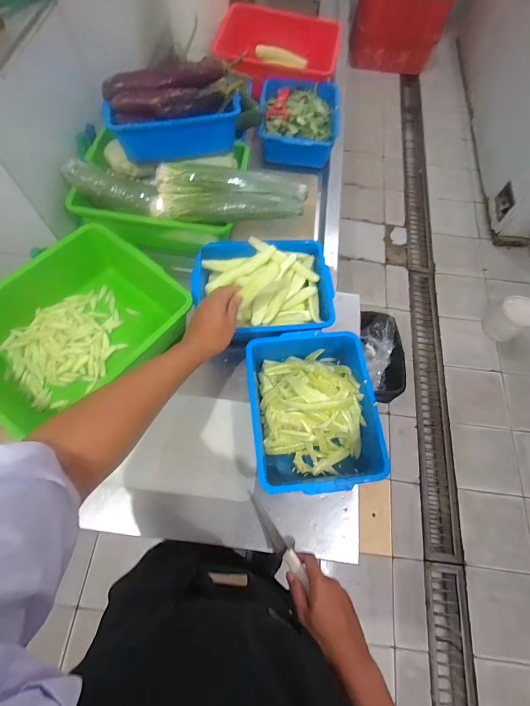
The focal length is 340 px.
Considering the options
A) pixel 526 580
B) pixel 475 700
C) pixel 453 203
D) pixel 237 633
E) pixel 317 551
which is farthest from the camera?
pixel 453 203

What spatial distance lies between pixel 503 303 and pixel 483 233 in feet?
1.91

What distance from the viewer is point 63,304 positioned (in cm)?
77.2

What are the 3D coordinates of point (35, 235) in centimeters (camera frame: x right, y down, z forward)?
(-97.1, -50.0, 143.7)

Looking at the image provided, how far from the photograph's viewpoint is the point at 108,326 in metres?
0.77

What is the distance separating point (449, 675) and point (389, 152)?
9.344 feet

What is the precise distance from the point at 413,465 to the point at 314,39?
71.00 inches

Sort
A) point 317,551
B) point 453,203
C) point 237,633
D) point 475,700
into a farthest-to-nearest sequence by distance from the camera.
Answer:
point 453,203 → point 475,700 → point 317,551 → point 237,633

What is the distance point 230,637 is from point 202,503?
261 mm

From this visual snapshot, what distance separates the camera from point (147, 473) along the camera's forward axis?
0.66 meters

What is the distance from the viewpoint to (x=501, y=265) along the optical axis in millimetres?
2094

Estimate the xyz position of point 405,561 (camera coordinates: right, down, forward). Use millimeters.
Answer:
(577, 859, 1397)

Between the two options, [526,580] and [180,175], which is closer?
[180,175]

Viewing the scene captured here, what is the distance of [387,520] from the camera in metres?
1.46

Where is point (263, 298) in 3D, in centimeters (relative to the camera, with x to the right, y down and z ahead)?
(-0.4, -11.7, 72.6)

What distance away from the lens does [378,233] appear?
2002 millimetres

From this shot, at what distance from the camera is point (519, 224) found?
186.0cm

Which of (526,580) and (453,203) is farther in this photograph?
(453,203)

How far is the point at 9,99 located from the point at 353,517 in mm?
1061

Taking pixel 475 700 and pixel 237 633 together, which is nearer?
pixel 237 633

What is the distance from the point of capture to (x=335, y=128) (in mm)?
1032

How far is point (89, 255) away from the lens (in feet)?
2.61

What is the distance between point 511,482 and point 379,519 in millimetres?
650
